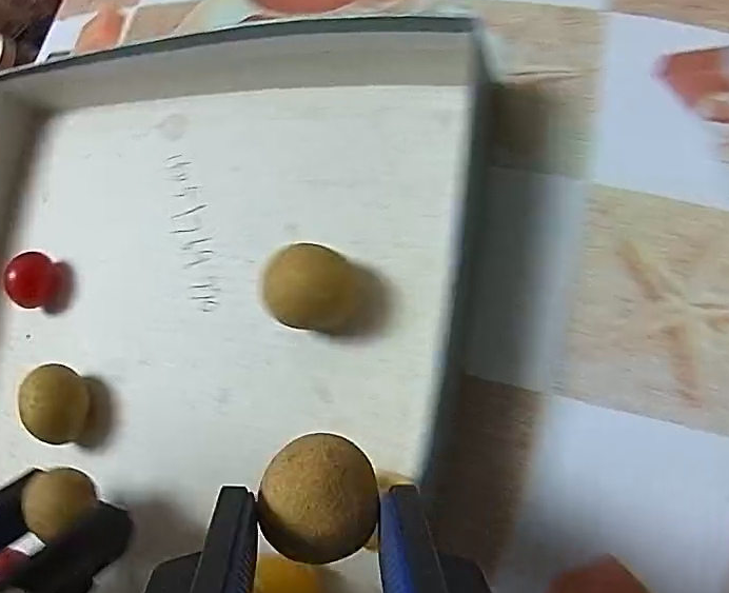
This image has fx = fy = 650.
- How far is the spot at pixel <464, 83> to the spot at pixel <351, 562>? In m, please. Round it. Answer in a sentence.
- A string stretched from the spot at pixel <464, 83> to the spot at pixel <351, 562> would measure 0.15 metres.
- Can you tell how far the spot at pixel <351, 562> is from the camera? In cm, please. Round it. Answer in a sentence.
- The camera sees the spot at pixel <351, 562> at a depth of 18 centimetres.
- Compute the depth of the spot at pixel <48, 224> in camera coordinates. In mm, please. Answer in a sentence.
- Measured from the camera, the spot at pixel <48, 224> is 245 millimetres away.
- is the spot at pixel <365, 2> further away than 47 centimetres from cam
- no
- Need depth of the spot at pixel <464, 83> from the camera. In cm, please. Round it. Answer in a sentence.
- The range from the camera to the spot at pixel <464, 83> is 20 centimetres.
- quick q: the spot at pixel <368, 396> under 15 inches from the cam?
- yes
